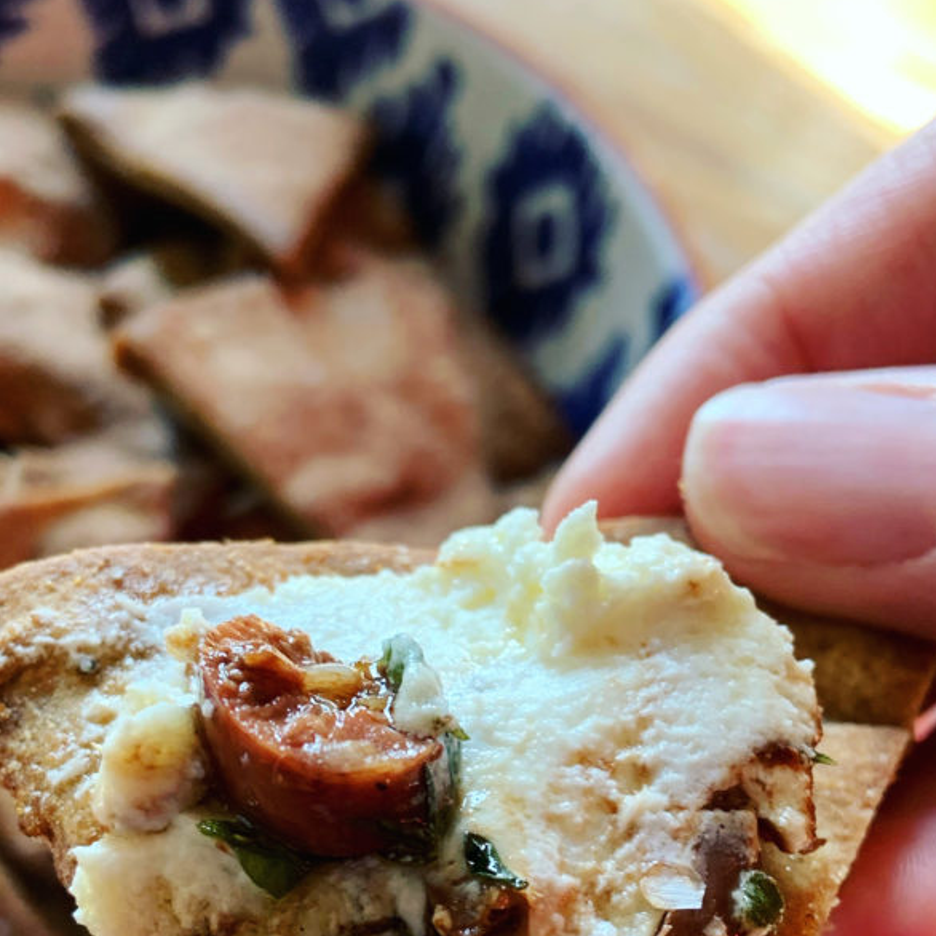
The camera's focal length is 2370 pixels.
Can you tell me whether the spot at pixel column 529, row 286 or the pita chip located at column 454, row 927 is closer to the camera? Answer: pita chip located at column 454, row 927
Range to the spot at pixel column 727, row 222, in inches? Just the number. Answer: 11.0
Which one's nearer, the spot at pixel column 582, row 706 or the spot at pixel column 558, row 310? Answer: spot at pixel column 582, row 706
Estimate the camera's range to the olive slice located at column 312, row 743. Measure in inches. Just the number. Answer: 5.5
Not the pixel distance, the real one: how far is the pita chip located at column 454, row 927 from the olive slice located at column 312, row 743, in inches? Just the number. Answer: 0.5
